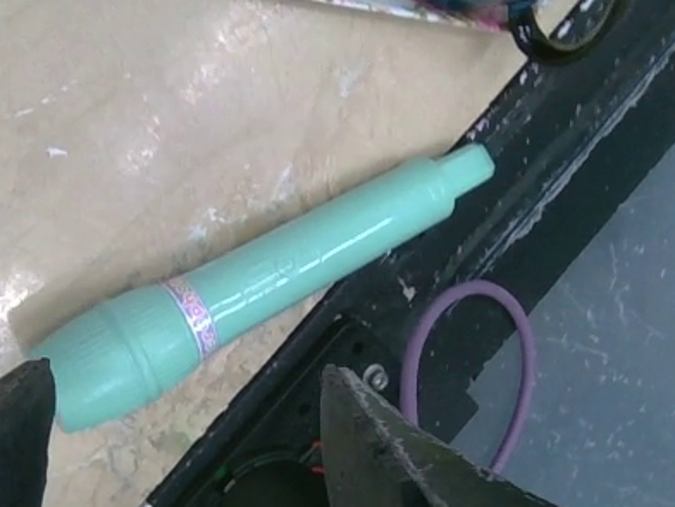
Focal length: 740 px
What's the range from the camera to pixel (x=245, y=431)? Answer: ~35.0 cm.
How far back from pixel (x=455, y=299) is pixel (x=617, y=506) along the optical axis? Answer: ~14.4 cm.
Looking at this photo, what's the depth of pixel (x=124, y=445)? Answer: ~32.7 cm.
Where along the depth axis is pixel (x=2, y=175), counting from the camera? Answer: ~26.7 cm.
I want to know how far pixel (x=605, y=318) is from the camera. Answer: ~47.1 cm.
